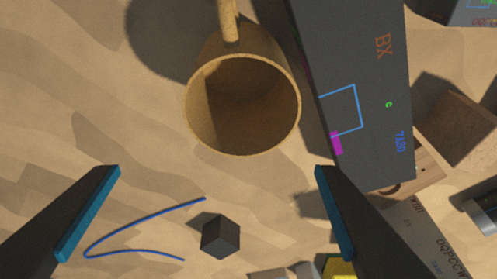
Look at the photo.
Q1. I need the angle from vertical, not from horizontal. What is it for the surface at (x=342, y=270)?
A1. ~0°

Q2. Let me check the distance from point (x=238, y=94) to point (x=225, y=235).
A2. ~18.6 cm

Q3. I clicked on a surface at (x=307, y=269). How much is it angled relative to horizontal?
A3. ~89°

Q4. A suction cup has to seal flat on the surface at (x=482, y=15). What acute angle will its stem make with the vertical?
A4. ~0°

